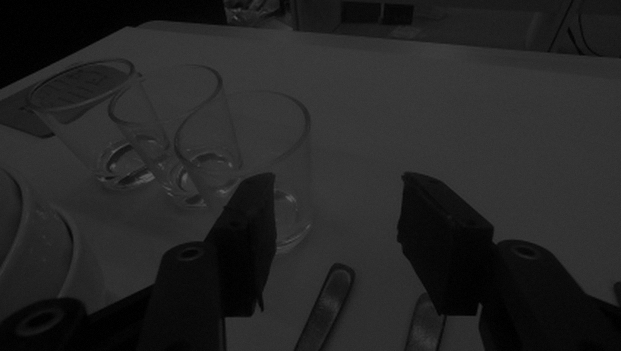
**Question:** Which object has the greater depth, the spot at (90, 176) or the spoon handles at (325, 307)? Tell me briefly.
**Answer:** The spot at (90, 176) is further.

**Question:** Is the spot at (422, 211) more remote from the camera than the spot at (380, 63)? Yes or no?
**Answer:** no

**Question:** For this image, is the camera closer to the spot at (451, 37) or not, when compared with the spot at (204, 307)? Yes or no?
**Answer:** no

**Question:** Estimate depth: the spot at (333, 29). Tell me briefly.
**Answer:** Approximately 84.7 inches.

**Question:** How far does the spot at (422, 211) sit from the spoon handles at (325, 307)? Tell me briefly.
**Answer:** Just about 4.5 inches.

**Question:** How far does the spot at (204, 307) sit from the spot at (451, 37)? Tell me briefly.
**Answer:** It comes to 89.1 inches.

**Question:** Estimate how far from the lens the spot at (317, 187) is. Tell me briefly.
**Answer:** Estimated at 9.8 inches.

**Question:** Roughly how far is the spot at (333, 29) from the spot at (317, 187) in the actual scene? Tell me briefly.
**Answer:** roughly 84.8 inches

